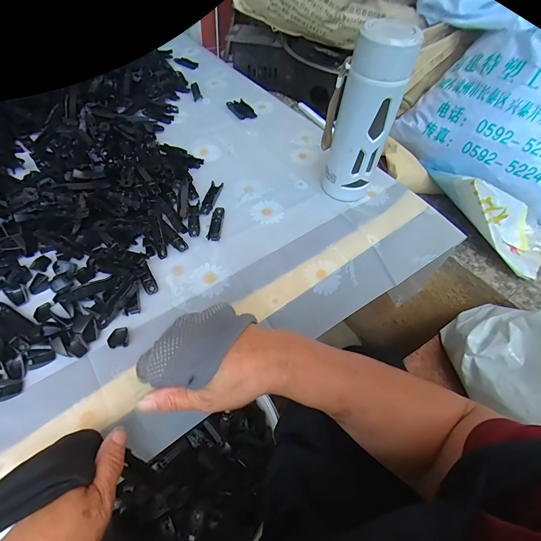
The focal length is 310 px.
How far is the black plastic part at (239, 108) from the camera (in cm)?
61.7
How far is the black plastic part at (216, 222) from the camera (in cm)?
43.8
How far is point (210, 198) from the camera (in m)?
0.46
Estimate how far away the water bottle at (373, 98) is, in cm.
41.4
